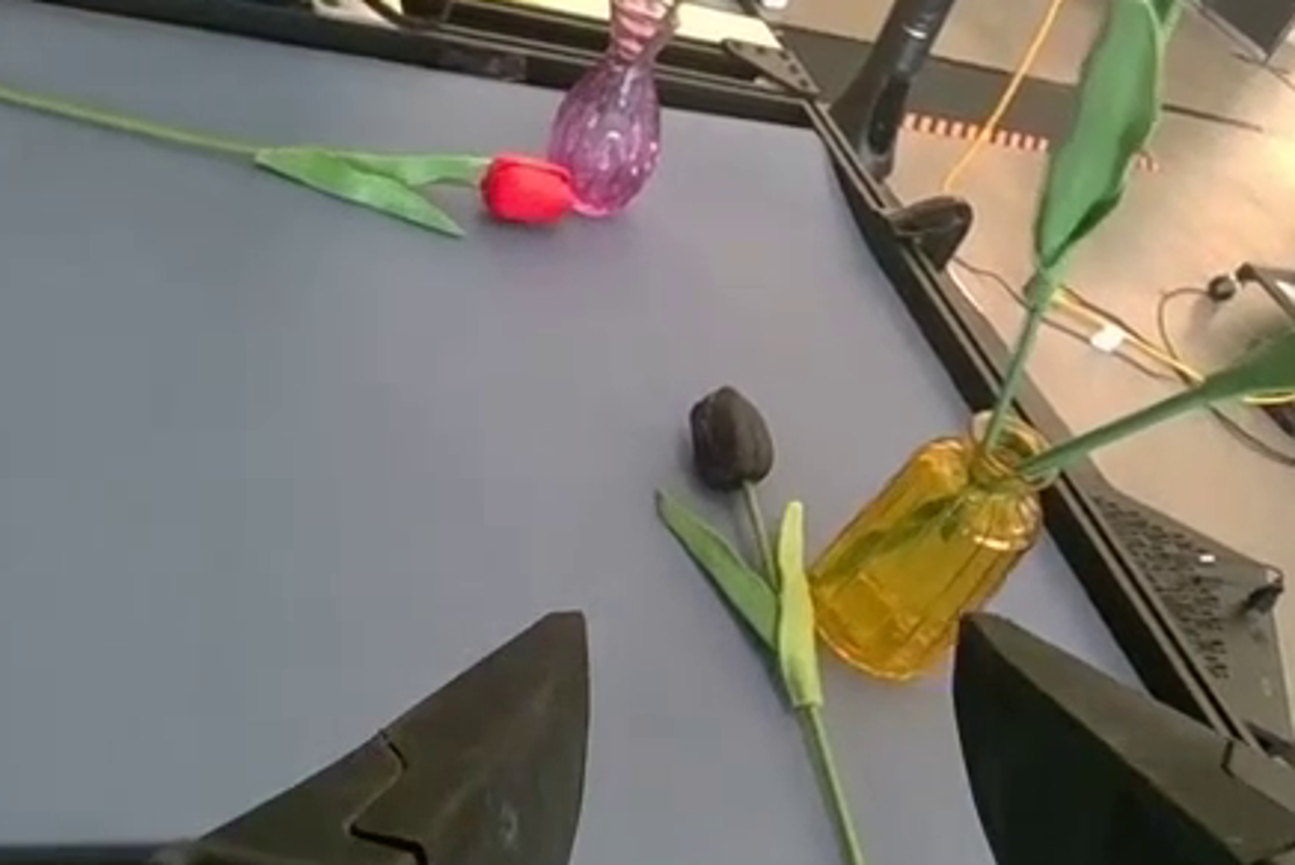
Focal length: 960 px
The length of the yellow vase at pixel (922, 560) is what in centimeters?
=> about 11.7 centimeters
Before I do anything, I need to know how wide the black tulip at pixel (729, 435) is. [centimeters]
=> about 3.4 centimeters
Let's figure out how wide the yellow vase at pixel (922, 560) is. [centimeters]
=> about 5.7 centimeters
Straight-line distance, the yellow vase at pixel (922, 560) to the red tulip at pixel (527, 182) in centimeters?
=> about 29.0 centimeters
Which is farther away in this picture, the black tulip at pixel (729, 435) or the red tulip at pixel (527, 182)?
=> the red tulip
